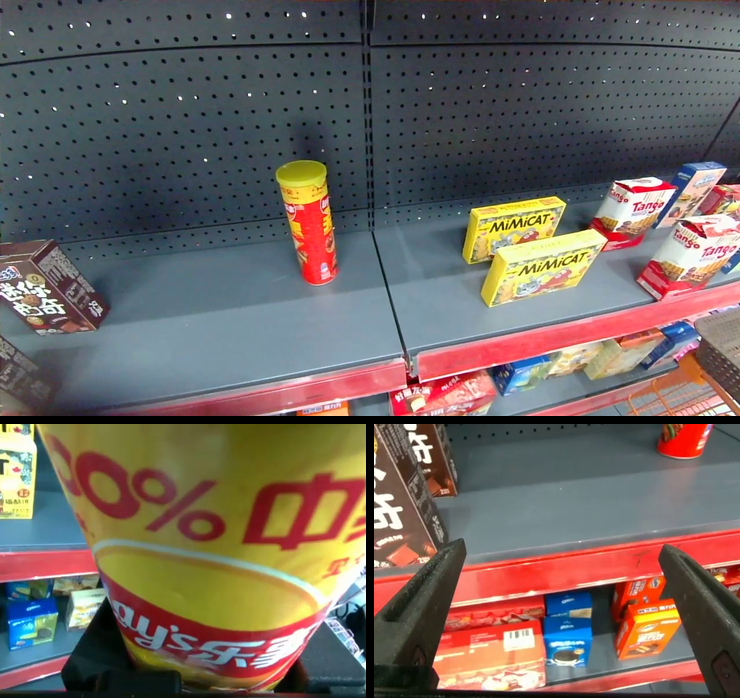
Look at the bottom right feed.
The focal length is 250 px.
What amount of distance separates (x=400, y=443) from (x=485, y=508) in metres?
0.124

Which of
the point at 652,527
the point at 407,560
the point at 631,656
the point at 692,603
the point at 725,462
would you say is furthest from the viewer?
the point at 631,656

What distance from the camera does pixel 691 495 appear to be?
31.8 centimetres

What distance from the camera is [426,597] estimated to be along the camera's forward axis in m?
0.085

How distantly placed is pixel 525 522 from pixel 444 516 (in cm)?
9.2

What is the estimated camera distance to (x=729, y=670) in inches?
3.08

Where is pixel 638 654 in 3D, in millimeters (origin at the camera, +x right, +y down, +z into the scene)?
(179, 207, 552)

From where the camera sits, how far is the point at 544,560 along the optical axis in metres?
0.225

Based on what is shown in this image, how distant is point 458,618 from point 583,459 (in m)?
0.364

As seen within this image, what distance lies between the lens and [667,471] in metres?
0.363

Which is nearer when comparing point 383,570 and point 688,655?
point 383,570

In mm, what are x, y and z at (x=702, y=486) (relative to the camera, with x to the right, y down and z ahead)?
(188, -96, 333)

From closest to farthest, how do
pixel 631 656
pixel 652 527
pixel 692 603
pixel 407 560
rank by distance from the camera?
pixel 692 603, pixel 407 560, pixel 652 527, pixel 631 656

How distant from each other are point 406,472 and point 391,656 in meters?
0.147

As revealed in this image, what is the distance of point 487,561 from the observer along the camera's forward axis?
0.724 feet

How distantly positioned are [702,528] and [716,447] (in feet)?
0.731

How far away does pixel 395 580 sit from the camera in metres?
0.204

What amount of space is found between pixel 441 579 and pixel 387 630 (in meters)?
0.028

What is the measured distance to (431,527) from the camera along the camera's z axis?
0.655 ft

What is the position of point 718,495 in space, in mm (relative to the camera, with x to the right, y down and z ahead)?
(198, -81, 318)

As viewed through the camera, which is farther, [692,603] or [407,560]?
[407,560]

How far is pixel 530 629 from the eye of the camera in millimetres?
437

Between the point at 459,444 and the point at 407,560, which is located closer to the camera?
the point at 407,560
